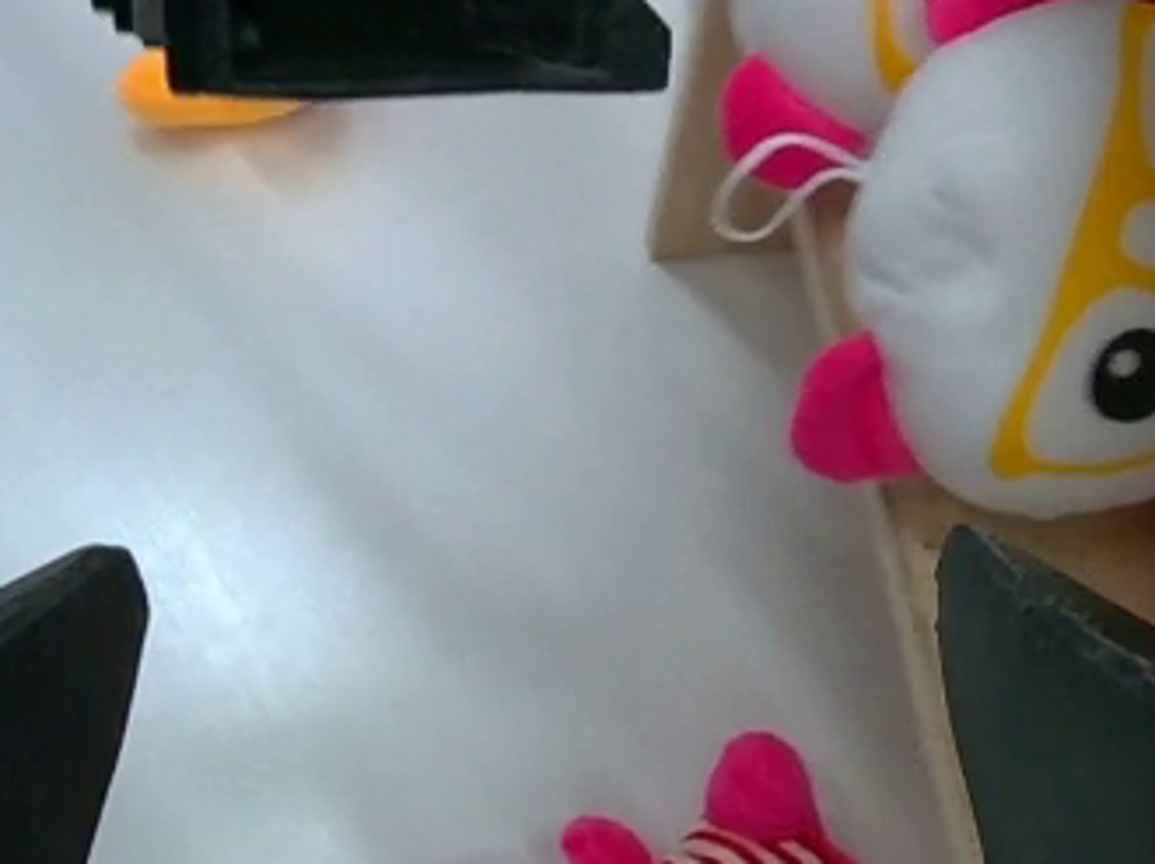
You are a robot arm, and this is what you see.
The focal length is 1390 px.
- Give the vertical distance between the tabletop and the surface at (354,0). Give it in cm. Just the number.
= 36.2
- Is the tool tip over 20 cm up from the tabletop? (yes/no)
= Yes.
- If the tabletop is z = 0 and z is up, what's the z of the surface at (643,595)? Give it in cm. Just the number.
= 0.0
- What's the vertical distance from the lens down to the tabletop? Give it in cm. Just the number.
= 53.9
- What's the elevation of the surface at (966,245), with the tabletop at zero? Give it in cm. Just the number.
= 29.2
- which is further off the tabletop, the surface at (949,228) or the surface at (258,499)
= surface at (949,228)
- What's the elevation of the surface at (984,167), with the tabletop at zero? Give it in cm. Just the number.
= 30.3
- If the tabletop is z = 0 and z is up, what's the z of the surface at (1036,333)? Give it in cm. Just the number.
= 28.6
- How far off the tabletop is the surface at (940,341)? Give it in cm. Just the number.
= 27.5
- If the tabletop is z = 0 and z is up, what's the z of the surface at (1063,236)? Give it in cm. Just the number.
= 30.0
